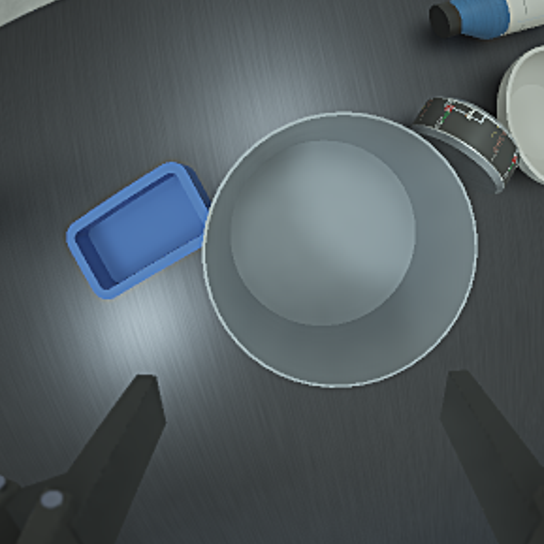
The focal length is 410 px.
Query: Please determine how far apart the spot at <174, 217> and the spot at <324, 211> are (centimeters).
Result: 12
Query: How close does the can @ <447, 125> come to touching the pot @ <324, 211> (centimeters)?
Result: 2
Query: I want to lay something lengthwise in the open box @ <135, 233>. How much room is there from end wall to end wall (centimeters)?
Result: 10
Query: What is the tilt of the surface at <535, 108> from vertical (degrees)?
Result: 90
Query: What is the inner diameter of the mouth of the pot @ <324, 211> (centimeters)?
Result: 16
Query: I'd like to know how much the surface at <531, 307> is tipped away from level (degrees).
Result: 0
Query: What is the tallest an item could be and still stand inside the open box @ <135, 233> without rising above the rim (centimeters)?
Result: 3
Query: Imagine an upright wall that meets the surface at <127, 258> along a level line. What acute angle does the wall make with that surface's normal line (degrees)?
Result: 0
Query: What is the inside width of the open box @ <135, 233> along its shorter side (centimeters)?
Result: 5
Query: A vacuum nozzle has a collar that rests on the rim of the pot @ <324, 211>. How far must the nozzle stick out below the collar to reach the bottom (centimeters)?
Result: 10
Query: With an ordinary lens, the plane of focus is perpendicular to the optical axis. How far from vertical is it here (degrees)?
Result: 78
